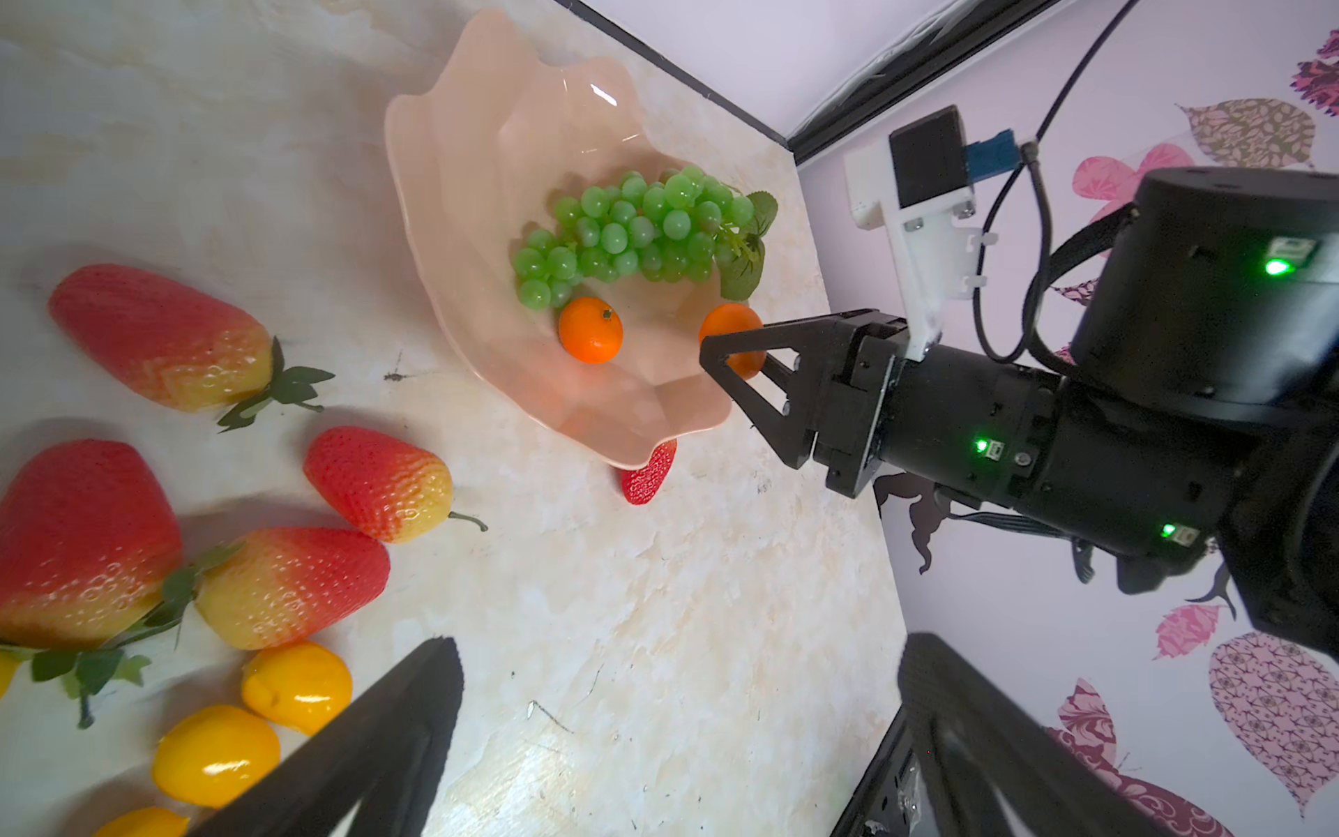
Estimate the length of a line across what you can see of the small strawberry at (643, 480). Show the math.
True size ≈ 4.2 cm
Opposite edges: (624, 495), (673, 459)
Apparent size = √((673 − 624)² + (495 − 459)²) = 61 px
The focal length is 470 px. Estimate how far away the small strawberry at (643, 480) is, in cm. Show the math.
Depth = focal length × true size / apparent size = 470 × 4.2 / 61 = 32.4 cm
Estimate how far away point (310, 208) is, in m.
0.224
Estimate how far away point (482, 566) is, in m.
0.248
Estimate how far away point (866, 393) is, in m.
0.189
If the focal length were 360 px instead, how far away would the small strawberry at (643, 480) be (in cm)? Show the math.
Depth = focal length × true size / apparent size = 360 × 4.2 / 61 = 24.8 cm
